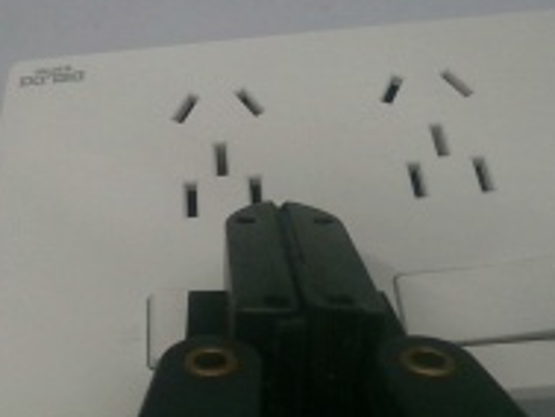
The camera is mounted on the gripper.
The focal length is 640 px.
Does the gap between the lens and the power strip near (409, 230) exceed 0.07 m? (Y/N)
Y

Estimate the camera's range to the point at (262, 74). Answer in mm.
142 mm

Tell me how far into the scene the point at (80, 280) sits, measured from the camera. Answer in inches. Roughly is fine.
5 in

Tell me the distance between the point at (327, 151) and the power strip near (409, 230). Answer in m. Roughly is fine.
0.02 m

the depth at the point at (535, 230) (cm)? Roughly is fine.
12 cm

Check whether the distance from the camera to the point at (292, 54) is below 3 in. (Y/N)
N

